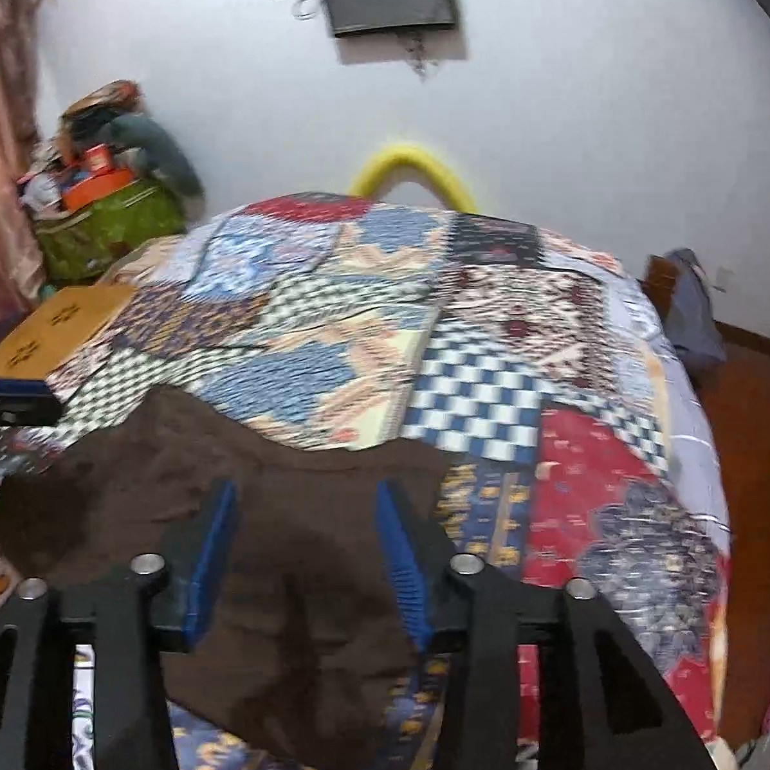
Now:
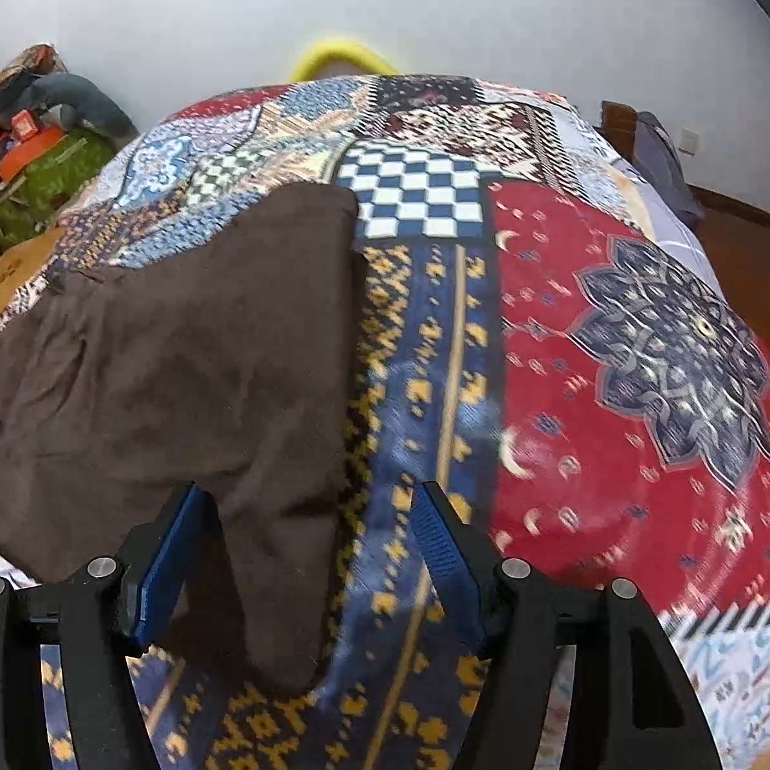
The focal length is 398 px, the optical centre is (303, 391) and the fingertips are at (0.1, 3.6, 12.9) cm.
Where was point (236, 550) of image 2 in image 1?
[321, 690]
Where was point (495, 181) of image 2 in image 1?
[548, 407]
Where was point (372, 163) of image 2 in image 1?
[450, 361]
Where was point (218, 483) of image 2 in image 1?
[316, 646]
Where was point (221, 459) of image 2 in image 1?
[317, 630]
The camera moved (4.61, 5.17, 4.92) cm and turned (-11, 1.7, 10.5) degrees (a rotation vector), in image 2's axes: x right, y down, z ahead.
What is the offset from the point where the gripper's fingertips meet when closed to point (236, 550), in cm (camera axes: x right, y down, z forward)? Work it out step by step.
Match in image 1: (321, 690)
Lens distortion: too large to triangulate
Depth by eye ≈ 11.2 cm
Right of the camera ≈ -2.0 cm
Down from the camera ≈ 4.8 cm
From the fingertips = (right, down, depth) - fingertips = (-2.0, 4.8, 11.2) - (0.1, 3.6, 12.9) = (-2.1, 1.2, -1.7) cm
Is that point where the fingertips would close? maybe
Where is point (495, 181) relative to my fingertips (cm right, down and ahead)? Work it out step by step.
Match in image 1: (548, 407)
Lens distortion: too large to triangulate
Depth by eye ≈ 17.9 cm
Right of the camera ≈ 10.6 cm
Down from the camera ≈ -11.6 cm
From the fingertips = (right, down, depth) - fingertips = (10.6, -11.6, 17.9) - (0.1, 3.6, 12.9) = (10.5, -15.2, 5.0) cm
Is that point where the fingertips would close? no
